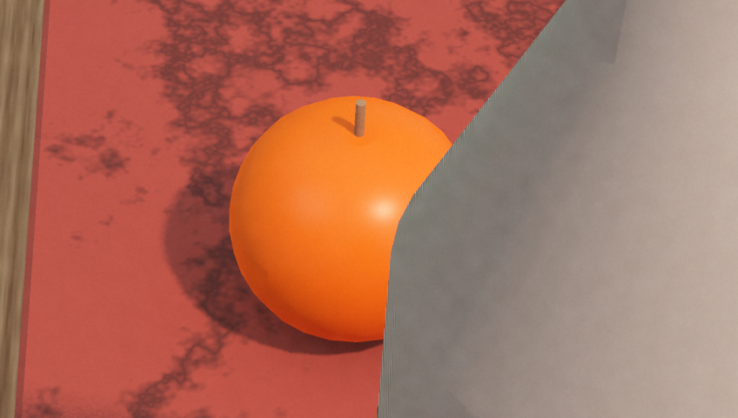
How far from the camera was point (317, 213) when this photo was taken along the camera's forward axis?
0.534 m

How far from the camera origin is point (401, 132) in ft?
1.794

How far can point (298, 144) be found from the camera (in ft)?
1.785

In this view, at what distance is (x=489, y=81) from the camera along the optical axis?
65.0 centimetres

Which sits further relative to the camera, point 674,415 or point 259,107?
point 259,107

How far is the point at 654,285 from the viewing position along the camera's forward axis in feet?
0.972

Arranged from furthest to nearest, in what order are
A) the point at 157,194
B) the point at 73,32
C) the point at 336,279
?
the point at 73,32
the point at 157,194
the point at 336,279

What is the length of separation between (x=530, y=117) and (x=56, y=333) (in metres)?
0.291

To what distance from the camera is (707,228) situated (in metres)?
0.293

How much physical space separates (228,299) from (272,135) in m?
0.053

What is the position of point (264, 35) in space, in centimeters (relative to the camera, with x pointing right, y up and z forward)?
(-3.1, 5.2, 66.0)

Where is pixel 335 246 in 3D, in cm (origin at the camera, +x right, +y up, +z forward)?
(-0.8, -0.9, 53.4)

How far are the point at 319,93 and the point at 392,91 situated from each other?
21 millimetres

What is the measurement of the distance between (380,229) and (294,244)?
2.1cm

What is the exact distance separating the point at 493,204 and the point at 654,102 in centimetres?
3.1

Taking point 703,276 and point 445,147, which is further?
point 445,147

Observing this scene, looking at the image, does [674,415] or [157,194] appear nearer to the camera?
[674,415]

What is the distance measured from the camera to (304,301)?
0.543 meters

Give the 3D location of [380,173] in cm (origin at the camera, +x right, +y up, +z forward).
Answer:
(0.3, 0.9, 53.7)

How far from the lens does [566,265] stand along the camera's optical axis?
0.299m

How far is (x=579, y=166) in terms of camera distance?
295mm

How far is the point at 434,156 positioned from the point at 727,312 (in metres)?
0.252

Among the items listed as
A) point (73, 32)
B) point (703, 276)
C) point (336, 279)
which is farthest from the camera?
point (73, 32)
